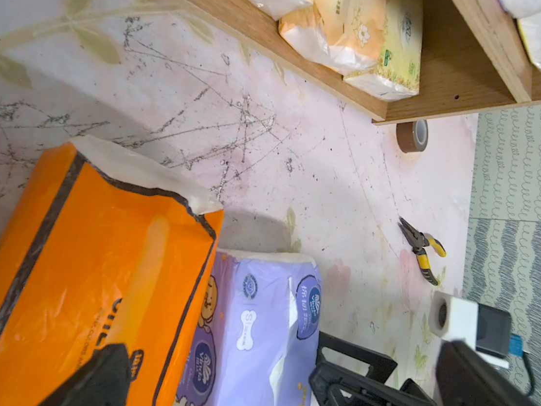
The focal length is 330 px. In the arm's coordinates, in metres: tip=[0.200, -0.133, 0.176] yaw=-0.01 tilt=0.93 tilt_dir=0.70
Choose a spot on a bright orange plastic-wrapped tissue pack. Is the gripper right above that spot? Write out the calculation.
Bright orange plastic-wrapped tissue pack: at (97, 275)
Where the gripper would land: (158, 302)
Offset right in the image ≈ -0.025 m
Offset up in the image ≈ 0.016 m
Image right, in the arm's axes = (cos(yaw), sin(yaw)) = (cos(-0.01), sin(-0.01)) = (1.000, -0.010)
Image up, in the arm's axes = (-sin(yaw), cos(yaw)) = (0.010, 1.000)
Move = offset right × image right + offset up × image up = -0.025 × (1.000, -0.010) + 0.016 × (0.010, 1.000) = (-0.025, 0.016) m
Goal = tip + move = (0.200, -0.133) + (-0.025, 0.016) = (0.175, -0.117) m
Length of the move = √((-0.025)² + 0.016²) = 0.030 m
Lined up (within 0.02 m)? 0.030 ≥ 0.02, so no
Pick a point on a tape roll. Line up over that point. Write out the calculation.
Tape roll: at (411, 131)
Where the gripper would land: (158, 302)
Offset right in the image ≈ 0.395 m
Offset up in the image ≈ 0.141 m
Image right, in the arm's axes = (cos(yaw), sin(yaw)) = (cos(-0.01), sin(-0.01)) = (1.000, -0.010)
Image up, in the arm's axes = (-sin(yaw), cos(yaw)) = (0.010, 1.000)
Move = offset right × image right + offset up × image up = 0.395 × (1.000, -0.010) + 0.141 × (0.010, 1.000) = (0.396, 0.137) m
Goal = tip + move = (0.200, -0.133) + (0.396, 0.137) = (0.596, 0.004) m
Length of the move = √(0.396² + 0.137²) = 0.419 m
Lined up already (within 0.02 m)? 0.419 ≥ 0.02, so no
